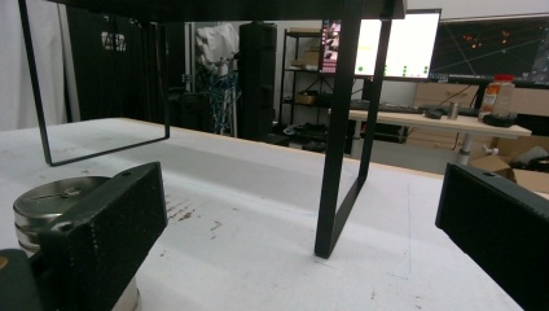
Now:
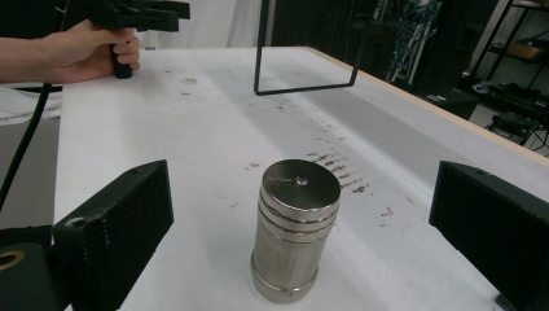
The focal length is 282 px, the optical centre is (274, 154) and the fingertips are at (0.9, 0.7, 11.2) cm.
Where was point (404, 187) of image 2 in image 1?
[229, 201]
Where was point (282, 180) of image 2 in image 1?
[46, 196]
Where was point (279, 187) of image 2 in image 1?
[38, 203]
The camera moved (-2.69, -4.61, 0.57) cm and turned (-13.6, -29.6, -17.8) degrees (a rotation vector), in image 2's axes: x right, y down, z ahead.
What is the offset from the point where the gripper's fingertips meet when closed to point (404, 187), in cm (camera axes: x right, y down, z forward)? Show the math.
Match in image 1: (229, 201)
Lens distortion: small
Corrected for the turn = (229, 201) rotated by (13.6, 29.6, 17.8) degrees = (375, 141)
Disparity in y = 141 - 187 = -46 px
Pixels from centre = 141 - 154 = -13 px
Depth = (focal length * move down - pixels from centre * move ahead) / disparity = (282 * (-4.61) - (-13) * 0.57) / (-46) = (-1300.02 - (-7.41)) / (-46) = -1292.61 / (-46) = 28.1 cm
Right of the camera = (x - centre x) * depth / focal length = (404 - 274) * 28.1 / 282 = 13.0 cm
Down from the camera = (y - centre y) * depth / focal length = (187 - 154) * 28.1 / 282 = 3.3 cm
From the fingertips = (right, down, depth) - fingertips = (13.0, 3.3, 28.1) - (0.9, 0.7, 11.2) = (12.1, 2.6, 16.9) cm
Between the fingers? no
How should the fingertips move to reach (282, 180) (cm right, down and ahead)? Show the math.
Match in image 1: (46, 196)
Lens distortion: small
Corrected for the turn = (46, 196) rotated by (13.6, 29.6, 17.8) degrees = (232, 89)
Disparity in y = 89 - 180 = -91 px
Pixels from centre = 89 - 154 = -65 px
Depth = (focal length * move down - pixels from centre * move ahead) / disparity = (282 * (-4.61) - (-65) * 0.57) / (-91) = (-1300.02 - (-37.05)) / (-91) = -1262.97 / (-91) = 13.9 cm
Right of the camera = (x - centre x) * depth / focal length = (282 - 274) * 13.9 / 282 = 0.4 cm
Down from the camera = (y - centre y) * depth / focal length = (180 - 154) * 13.9 / 282 = 1.3 cm
From the fingertips = (right, down, depth) - fingertips = (0.4, 1.3, 13.9) - (0.9, 0.7, 11.2) = (-0.5, 0.6, 2.7) cm
Between the fingers? no
